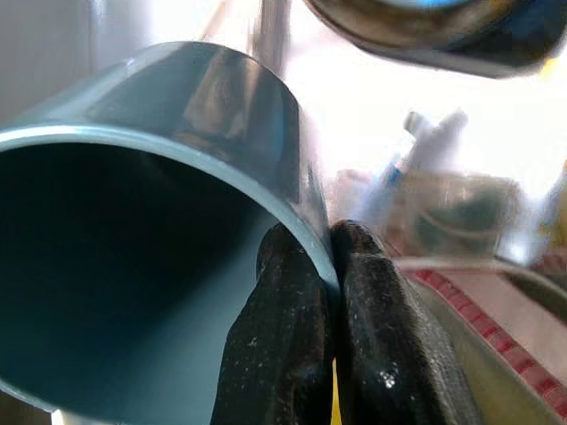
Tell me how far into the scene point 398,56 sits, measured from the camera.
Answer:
44.6 cm
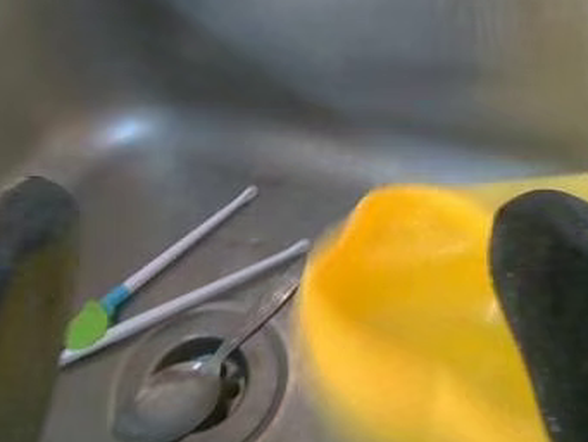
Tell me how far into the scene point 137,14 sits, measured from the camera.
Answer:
37.8 cm
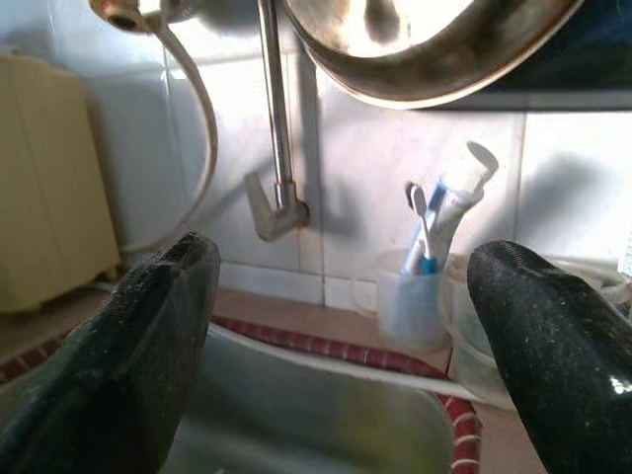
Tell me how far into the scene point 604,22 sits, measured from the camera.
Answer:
24.9 cm
